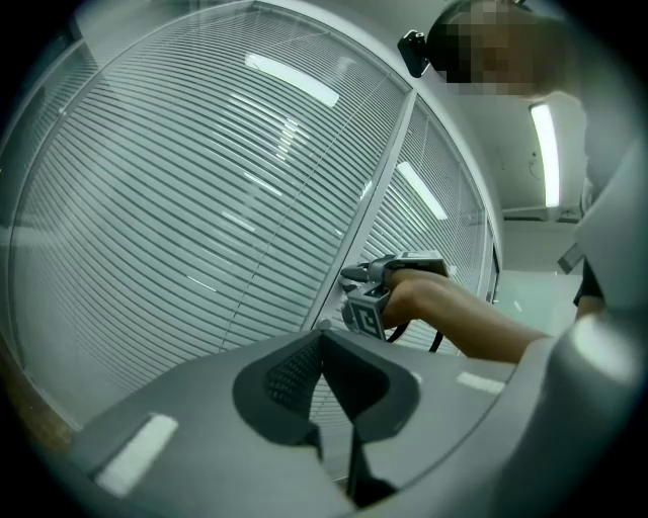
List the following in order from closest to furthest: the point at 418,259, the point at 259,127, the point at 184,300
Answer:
the point at 418,259 → the point at 184,300 → the point at 259,127

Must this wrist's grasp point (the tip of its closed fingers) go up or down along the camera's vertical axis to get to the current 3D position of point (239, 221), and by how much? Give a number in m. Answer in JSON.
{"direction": "up", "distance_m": 0.128}

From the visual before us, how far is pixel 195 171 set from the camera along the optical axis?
0.23 metres

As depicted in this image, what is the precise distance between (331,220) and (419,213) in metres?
0.38

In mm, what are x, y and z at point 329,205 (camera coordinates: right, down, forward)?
(15, -127, 360)

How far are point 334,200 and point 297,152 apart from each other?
0.492 ft

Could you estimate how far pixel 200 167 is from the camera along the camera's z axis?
0.24m

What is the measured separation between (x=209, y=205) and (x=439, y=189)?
865 millimetres

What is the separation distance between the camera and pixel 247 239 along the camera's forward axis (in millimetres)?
289

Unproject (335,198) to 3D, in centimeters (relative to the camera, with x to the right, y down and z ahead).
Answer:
(3.1, -14.8, 36.6)

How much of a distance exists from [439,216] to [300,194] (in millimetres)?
619

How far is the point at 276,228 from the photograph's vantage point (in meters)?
0.31

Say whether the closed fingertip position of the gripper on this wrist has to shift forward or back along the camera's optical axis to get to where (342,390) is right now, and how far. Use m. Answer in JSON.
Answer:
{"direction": "back", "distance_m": 0.030}

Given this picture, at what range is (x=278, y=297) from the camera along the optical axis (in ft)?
1.04

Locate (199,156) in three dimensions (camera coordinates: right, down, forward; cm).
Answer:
(-25.8, -21.3, 23.2)

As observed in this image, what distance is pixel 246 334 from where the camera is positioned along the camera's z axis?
0.941ft

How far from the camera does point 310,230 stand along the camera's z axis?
1.125ft

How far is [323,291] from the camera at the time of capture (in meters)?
0.34

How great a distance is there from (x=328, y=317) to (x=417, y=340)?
45.6cm

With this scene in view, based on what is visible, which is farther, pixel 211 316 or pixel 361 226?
pixel 361 226

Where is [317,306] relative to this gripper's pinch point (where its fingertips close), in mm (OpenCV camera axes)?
(-22, 56, 228)

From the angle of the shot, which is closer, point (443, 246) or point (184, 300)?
point (184, 300)

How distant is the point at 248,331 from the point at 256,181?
319 millimetres

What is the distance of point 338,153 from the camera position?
0.36 m

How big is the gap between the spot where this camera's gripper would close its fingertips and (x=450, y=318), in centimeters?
11.8

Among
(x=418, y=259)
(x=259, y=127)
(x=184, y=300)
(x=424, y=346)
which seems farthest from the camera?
(x=424, y=346)

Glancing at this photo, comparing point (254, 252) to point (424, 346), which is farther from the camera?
point (424, 346)
